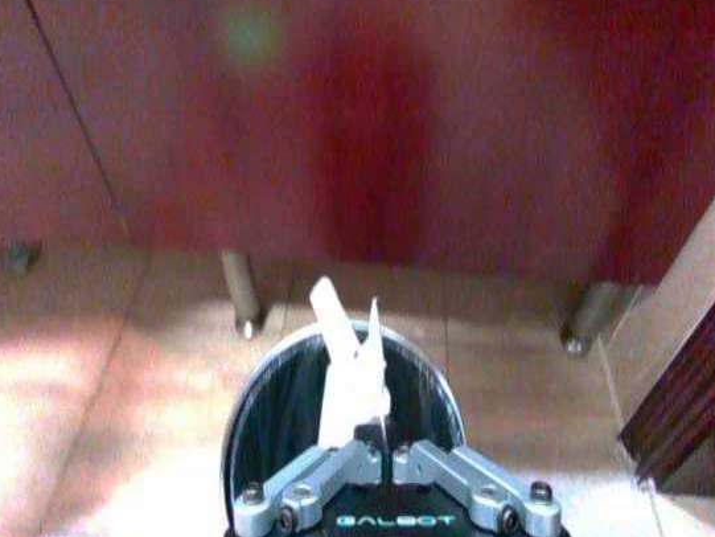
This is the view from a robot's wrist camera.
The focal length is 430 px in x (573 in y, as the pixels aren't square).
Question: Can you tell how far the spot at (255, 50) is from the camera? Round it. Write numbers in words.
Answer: Forty-five centimetres.

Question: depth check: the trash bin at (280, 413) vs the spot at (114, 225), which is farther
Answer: The spot at (114, 225).

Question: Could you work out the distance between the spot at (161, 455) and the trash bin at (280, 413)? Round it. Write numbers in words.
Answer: Thirty-three centimetres.

